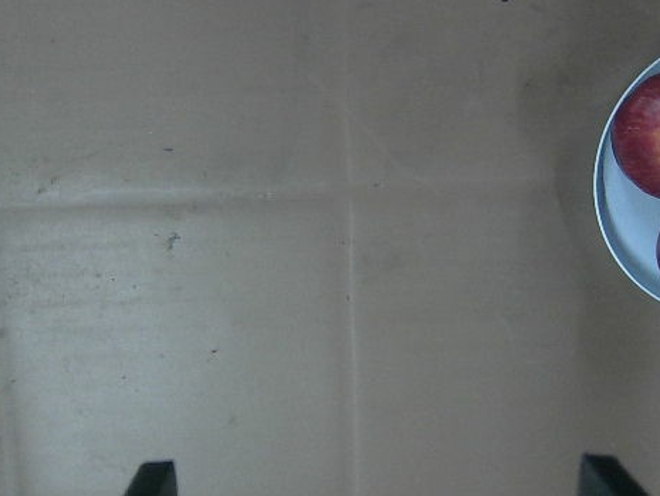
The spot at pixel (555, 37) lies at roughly 42 cm from the camera.
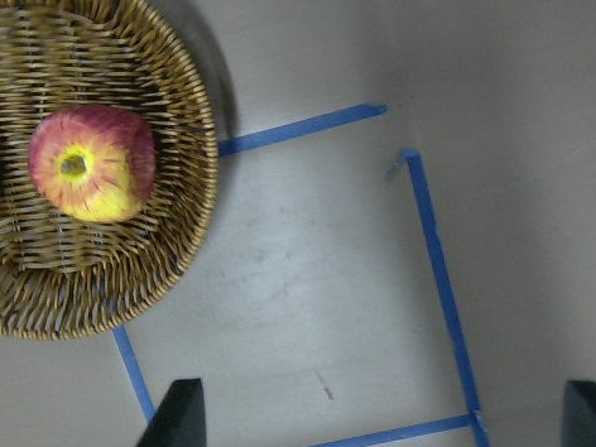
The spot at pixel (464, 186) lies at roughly 39 cm from the camera.
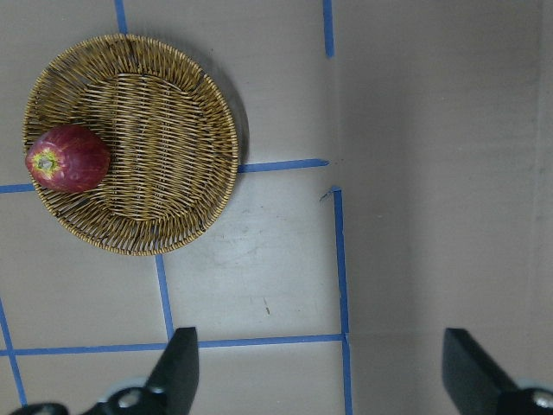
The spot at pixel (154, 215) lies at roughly 50 cm from the camera.
